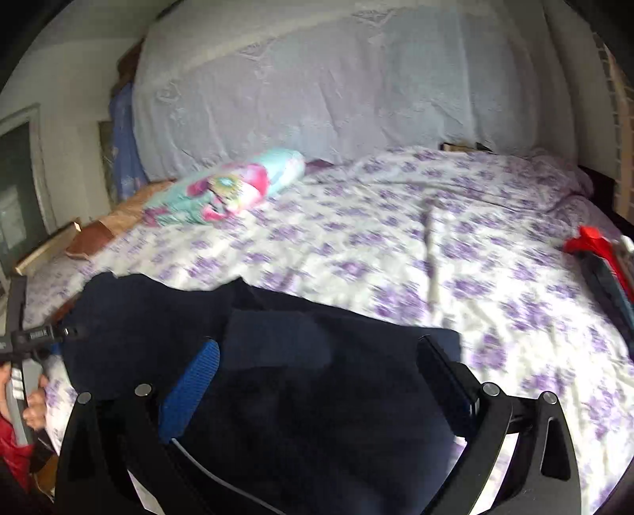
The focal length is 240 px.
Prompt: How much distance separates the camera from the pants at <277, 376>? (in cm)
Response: It's 16.9 cm away.

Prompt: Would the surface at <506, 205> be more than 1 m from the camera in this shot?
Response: No

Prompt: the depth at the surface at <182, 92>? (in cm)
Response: Approximately 74.3 cm.

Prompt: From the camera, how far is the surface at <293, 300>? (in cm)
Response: About 25.6 cm.

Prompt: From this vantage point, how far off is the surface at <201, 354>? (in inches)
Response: Approximately 3.4 in.

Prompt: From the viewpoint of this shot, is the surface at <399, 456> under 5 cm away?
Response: No

